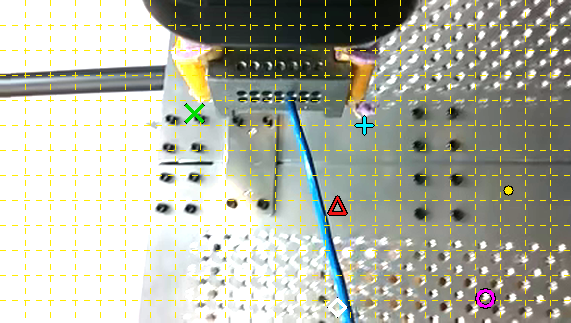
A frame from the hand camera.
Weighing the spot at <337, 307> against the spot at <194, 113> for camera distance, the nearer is the spot at <337, 307>.
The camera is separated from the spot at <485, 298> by 330 millimeters.
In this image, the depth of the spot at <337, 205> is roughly 367 millimeters.
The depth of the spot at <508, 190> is 345 millimeters.
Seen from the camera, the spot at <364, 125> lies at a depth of 379 millimeters.
